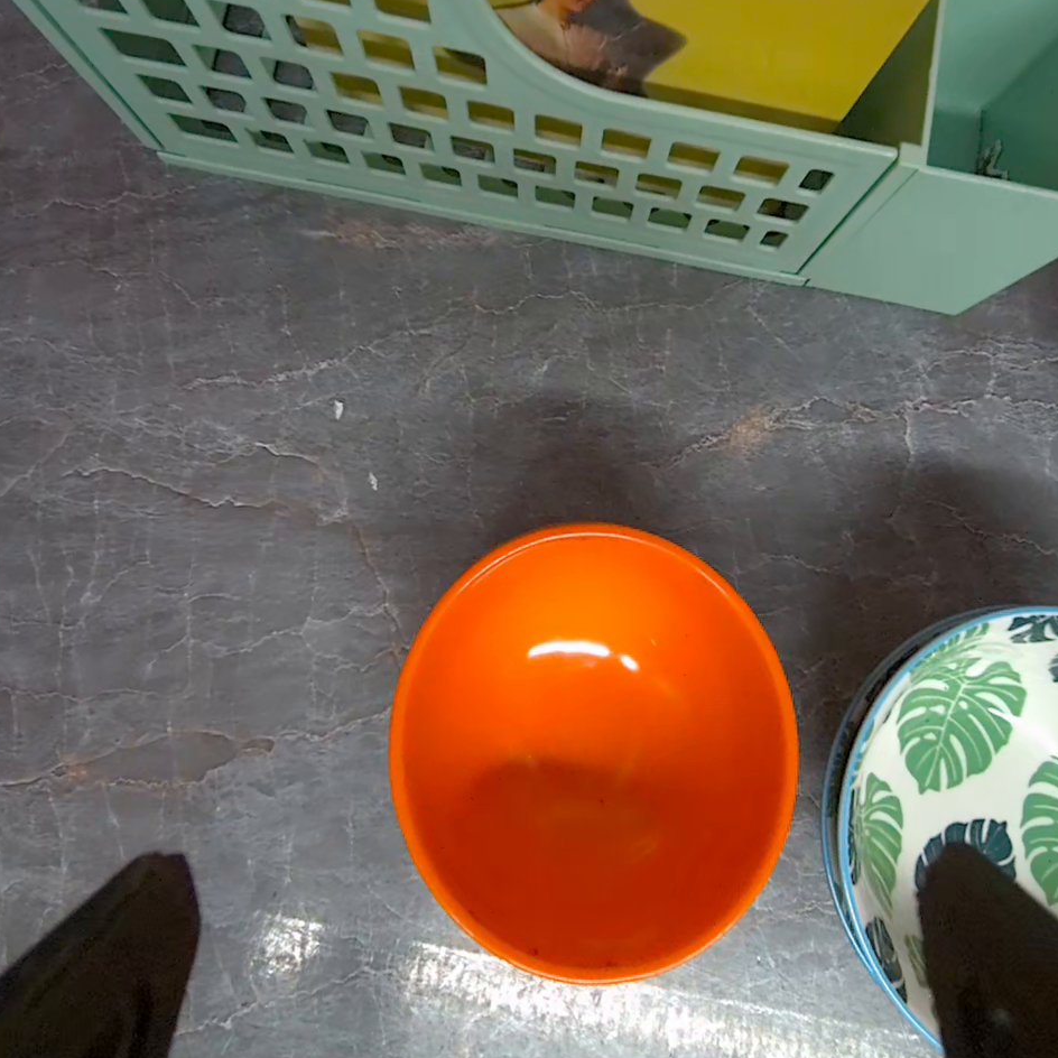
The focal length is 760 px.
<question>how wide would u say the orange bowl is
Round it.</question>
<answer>11 centimetres wide.</answer>
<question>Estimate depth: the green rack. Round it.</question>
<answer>Approximately 23 centimetres.</answer>
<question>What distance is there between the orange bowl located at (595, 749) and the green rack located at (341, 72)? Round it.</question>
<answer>Estimated: 21 centimetres.</answer>
